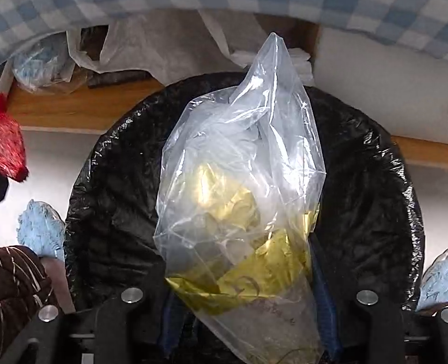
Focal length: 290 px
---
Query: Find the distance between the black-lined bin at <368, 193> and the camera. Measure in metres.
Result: 0.225
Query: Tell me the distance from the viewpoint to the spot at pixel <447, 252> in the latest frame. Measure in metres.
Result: 0.373
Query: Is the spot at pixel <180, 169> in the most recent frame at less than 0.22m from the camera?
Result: Yes.
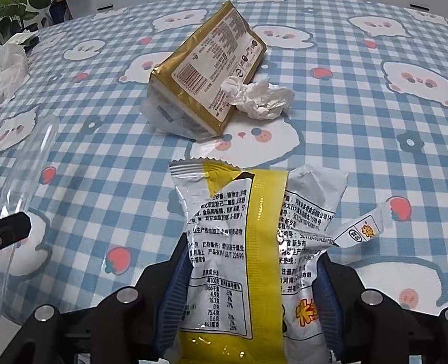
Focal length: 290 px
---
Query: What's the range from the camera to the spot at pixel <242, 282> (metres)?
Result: 0.096
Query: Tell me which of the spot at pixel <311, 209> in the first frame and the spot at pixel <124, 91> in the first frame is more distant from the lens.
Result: spot at pixel <124, 91> in the first frame
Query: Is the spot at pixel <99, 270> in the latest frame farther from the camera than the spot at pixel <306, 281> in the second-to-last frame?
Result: Yes.
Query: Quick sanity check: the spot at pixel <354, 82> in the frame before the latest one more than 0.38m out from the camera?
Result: No.
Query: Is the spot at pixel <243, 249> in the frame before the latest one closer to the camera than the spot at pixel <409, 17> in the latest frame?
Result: Yes.
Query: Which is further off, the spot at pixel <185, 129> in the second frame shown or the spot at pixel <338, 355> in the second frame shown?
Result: spot at pixel <185, 129> in the second frame shown
